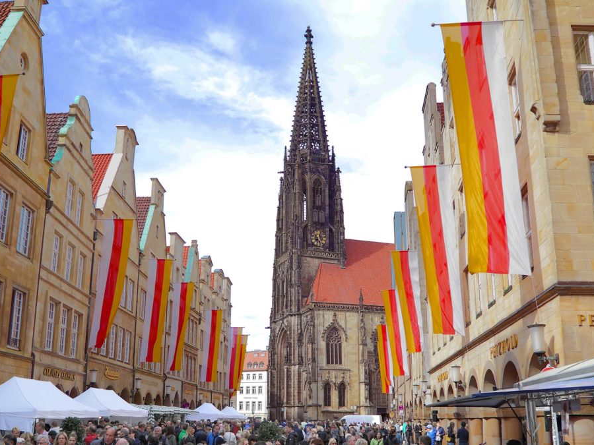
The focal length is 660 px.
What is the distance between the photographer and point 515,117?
16.2 m

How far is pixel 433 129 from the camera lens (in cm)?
3146

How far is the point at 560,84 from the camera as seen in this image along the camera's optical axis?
46.4 feet

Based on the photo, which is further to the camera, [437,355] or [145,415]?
[437,355]

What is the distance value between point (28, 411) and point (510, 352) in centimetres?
1107

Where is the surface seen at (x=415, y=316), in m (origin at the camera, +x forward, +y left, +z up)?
(24.77, -4.46, -3.53)

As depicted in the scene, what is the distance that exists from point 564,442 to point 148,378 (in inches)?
1167

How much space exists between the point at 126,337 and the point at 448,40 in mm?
25239

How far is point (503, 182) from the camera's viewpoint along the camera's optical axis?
12.8 metres

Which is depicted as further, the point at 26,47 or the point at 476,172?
the point at 26,47

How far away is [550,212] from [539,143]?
160 cm

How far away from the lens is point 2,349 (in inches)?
767

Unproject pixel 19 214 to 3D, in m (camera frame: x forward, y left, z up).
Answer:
(20.61, 8.80, 0.25)

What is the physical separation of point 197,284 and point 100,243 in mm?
24015

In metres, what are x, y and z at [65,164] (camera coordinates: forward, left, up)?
(25.05, 8.93, 2.24)

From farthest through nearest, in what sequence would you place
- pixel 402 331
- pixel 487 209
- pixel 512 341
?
1. pixel 402 331
2. pixel 512 341
3. pixel 487 209

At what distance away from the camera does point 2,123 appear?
1495 cm

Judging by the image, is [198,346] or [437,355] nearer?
[437,355]

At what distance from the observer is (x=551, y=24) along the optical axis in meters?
14.5

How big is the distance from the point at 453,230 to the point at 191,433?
10077 mm

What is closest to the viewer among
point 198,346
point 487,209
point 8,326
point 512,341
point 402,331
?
point 487,209

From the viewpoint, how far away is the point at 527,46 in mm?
14462

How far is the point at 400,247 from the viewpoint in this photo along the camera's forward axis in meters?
49.7
